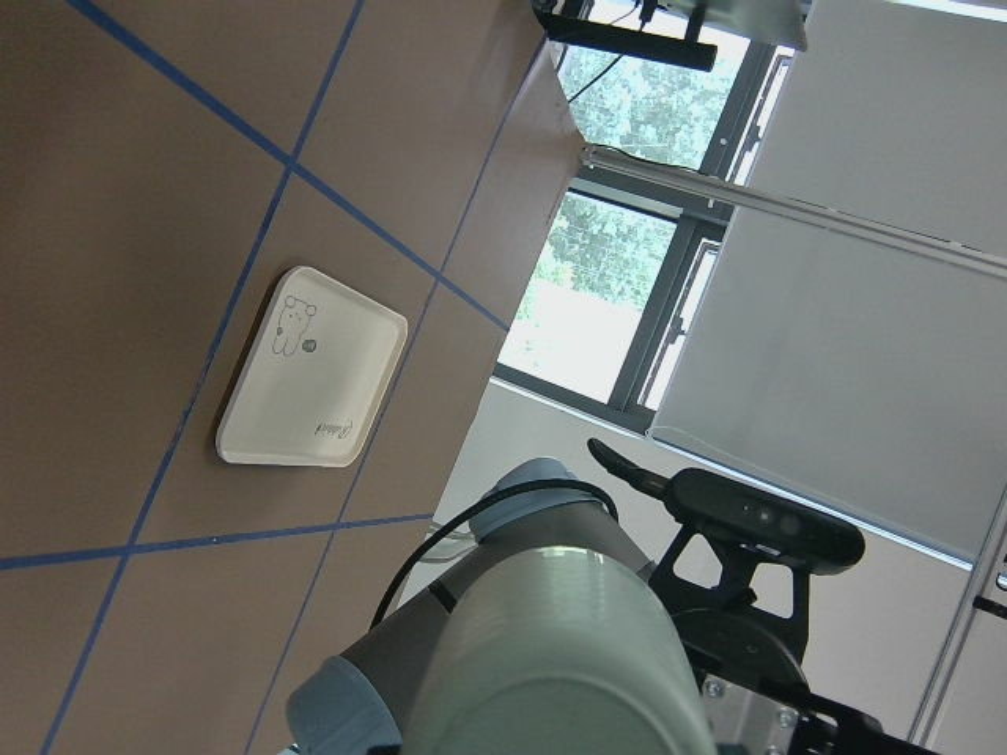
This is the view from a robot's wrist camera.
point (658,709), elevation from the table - 471 mm
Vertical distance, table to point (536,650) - 446 mm
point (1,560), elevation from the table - 0 mm
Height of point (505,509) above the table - 350 mm
